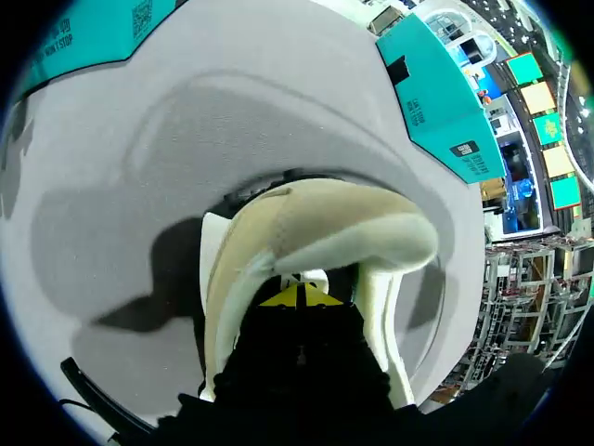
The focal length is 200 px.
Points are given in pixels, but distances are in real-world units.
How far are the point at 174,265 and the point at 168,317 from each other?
0.041 meters

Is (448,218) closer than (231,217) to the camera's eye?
No

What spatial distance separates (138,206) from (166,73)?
0.423 ft

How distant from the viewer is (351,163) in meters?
0.197

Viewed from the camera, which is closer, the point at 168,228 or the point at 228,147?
the point at 168,228

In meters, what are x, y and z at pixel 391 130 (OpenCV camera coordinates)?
(0.131, -0.121, 0.247)

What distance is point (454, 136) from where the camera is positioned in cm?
22.6

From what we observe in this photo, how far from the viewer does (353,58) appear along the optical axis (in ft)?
0.803

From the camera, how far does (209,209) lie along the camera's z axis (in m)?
0.130

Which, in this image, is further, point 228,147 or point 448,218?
point 448,218

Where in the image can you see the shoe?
(316, 232)

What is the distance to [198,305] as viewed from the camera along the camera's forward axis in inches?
4.56

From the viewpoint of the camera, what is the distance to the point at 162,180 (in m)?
0.115

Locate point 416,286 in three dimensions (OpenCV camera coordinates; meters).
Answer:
(0.162, 0.103, 0.230)

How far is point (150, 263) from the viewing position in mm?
104

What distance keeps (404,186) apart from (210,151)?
0.766 feet

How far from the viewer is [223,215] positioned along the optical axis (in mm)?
134

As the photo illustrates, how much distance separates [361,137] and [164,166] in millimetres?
204
